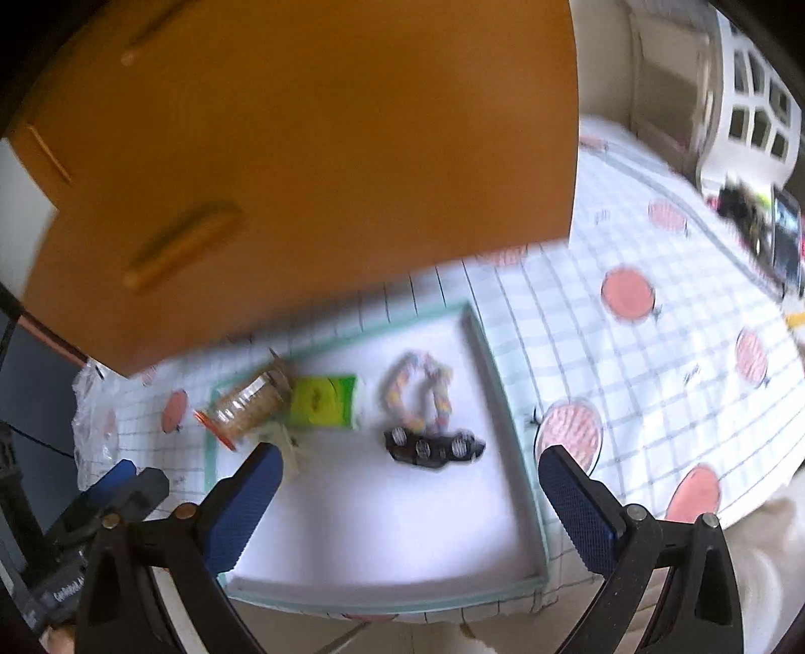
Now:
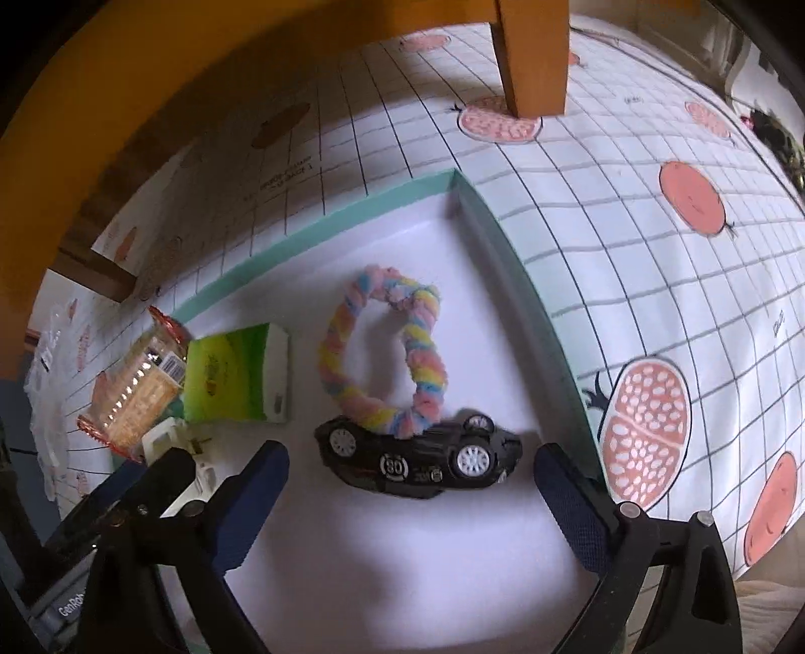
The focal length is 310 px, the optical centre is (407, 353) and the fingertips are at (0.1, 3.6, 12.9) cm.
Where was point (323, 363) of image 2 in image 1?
[390, 399]
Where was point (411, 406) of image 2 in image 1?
[434, 422]
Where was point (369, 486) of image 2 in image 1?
[408, 461]
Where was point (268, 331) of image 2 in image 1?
[356, 379]
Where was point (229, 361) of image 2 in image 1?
[329, 393]
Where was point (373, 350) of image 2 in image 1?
[417, 394]
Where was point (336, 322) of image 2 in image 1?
[398, 379]
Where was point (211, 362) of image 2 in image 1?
[315, 392]
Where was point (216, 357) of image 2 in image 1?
[320, 390]
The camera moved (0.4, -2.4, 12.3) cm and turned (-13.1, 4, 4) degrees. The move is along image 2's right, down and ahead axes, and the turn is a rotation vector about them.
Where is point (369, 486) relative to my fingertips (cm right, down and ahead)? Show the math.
In image 1: (408, 461)
Lens distortion: small
Without the rotation = (408, 461) rotated by (13.1, -4, -4) degrees = (392, 387)
Parallax in y = 387 - 486 = -99 px
Pixels from centre = 387 - 353 = 34 px
Depth = (focal length * move down - pixels from centre * move ahead) / parallax = (310 * (-2.4) - 34 * 12.3) / (-99) = (-744 - 418.2) / (-99) = -1162.2 / (-99) = 11.7 cm
Right of the camera: about -1.6 cm
Down from the camera: about 5.4 cm
Offset = (right, down, depth) - fingertips = (-1.6, 5.4, 11.7) - (0.1, 3.6, 12.9) = (-1.7, 1.8, -1.2) cm
Would the fingertips close on that exact spot? maybe
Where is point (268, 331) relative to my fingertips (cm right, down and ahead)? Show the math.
In image 1: (356, 379)
Lens distortion: too large to triangulate
Estimated depth: about 13.7 cm
Right of the camera: about -6.6 cm
Down from the camera: about -1.1 cm
Offset = (right, down, depth) - fingertips = (-6.6, -1.1, 13.7) - (0.1, 3.6, 12.9) = (-6.7, -4.7, 0.8) cm
Would the fingertips close on that exact spot? no
